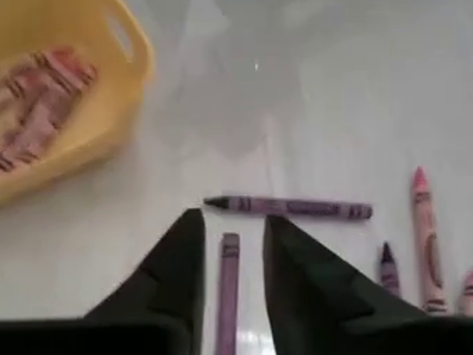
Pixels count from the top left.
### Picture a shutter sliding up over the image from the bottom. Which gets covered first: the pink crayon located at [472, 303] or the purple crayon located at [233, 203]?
the pink crayon

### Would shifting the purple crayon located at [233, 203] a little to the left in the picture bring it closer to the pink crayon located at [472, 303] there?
no

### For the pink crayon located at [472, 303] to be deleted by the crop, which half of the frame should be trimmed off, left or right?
right

